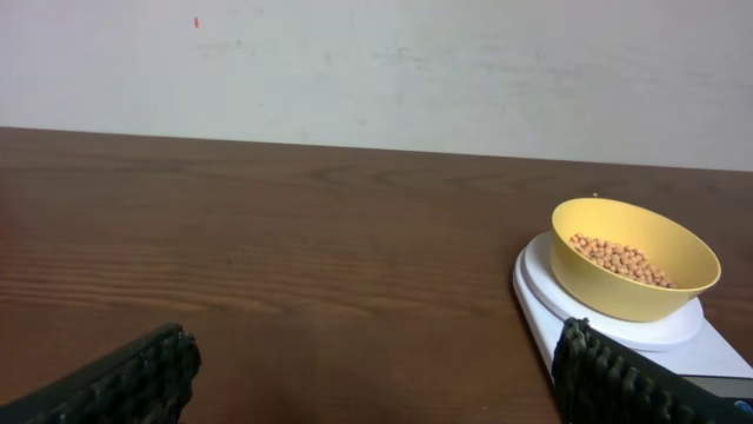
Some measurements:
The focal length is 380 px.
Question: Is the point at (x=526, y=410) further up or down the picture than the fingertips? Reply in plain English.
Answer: The point at (x=526, y=410) is further down in the picture.

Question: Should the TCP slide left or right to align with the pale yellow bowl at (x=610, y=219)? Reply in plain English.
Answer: From the hand's current position, the pale yellow bowl at (x=610, y=219) is to the right.

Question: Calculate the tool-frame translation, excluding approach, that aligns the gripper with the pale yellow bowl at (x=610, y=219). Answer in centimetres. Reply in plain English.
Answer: Aligning the claw with the pale yellow bowl at (x=610, y=219) in the gripper's own frame takes 21.3cm to the right and 8.7cm down.

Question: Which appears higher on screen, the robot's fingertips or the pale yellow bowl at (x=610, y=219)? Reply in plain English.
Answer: The pale yellow bowl at (x=610, y=219) is higher in the image.

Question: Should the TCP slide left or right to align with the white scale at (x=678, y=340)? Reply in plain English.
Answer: From the hand's current position, the white scale at (x=678, y=340) is to the right.

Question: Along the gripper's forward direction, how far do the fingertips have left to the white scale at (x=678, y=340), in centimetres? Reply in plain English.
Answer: Along the gripper's pointing direction, the white scale at (x=678, y=340) lies ahead of the fingertips by 13.5cm.

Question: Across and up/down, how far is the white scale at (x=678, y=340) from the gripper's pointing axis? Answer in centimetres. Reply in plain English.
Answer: To center the white scale at (x=678, y=340) on the tool axis, the gripper moves 21.7cm to the right and 13.2cm down.

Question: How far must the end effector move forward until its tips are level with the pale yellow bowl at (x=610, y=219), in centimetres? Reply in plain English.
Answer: Only counting the approach direction, the pale yellow bowl at (x=610, y=219) is forward of the fingertip plane by 24.0cm.

